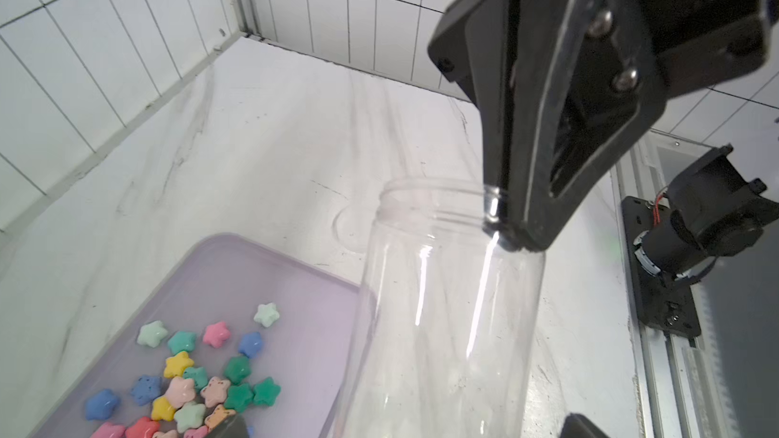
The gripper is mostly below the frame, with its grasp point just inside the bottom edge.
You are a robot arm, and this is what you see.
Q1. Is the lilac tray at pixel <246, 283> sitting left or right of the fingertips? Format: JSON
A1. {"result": "left"}

